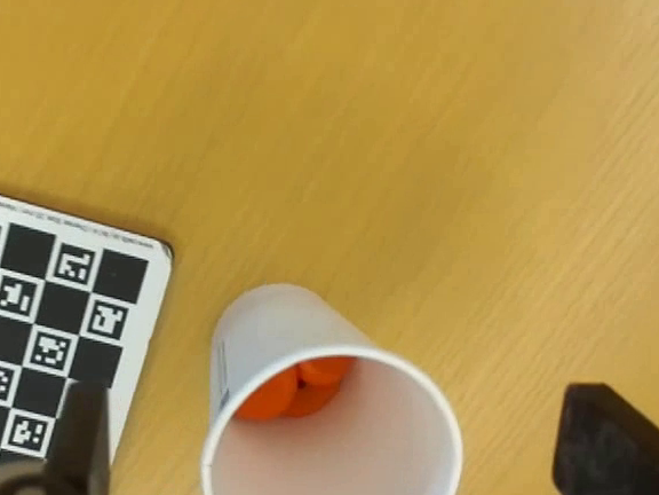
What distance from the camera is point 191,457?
386 mm

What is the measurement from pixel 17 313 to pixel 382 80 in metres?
0.18

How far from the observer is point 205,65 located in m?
0.34

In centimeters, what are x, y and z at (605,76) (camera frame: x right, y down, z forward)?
(11.2, -7.0, 38.0)

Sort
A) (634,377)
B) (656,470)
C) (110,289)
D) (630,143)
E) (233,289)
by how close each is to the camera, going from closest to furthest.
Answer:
(656,470) < (110,289) < (233,289) < (630,143) < (634,377)

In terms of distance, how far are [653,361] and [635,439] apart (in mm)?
303

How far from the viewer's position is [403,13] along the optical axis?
0.35 meters

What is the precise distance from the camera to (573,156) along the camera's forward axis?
387 millimetres

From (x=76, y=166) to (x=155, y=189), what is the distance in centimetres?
3.4

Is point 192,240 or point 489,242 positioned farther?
point 489,242

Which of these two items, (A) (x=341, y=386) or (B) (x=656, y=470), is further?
(A) (x=341, y=386)

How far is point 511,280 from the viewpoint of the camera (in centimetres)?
39.8

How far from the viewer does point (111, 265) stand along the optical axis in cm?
34.3

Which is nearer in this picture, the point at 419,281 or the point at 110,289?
the point at 110,289

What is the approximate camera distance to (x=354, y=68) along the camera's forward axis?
35.3 cm

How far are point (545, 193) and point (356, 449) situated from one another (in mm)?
140

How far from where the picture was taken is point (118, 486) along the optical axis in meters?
0.38

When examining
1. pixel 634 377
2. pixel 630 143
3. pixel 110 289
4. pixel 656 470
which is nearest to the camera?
pixel 656 470

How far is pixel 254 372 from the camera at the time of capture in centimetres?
27.0

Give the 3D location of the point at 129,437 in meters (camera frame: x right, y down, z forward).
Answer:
(-0.092, 0.088, 0.376)

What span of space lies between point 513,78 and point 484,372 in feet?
0.44

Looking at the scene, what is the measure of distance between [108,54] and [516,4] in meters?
0.17

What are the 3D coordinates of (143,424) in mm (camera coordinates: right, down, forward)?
(-85, 82, 375)
